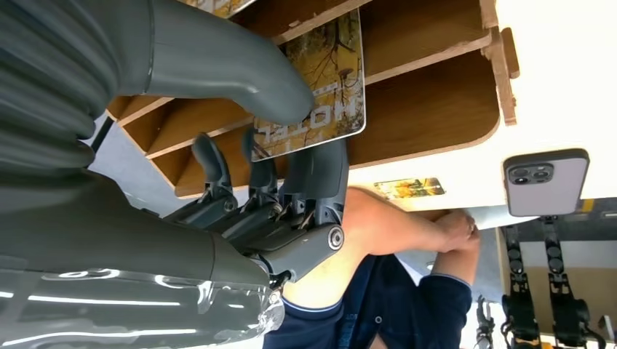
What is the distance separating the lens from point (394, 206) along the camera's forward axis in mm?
468

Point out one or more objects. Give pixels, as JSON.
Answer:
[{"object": "card", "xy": [321, 81]}]

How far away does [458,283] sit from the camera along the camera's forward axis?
766 mm

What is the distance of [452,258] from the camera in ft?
2.579
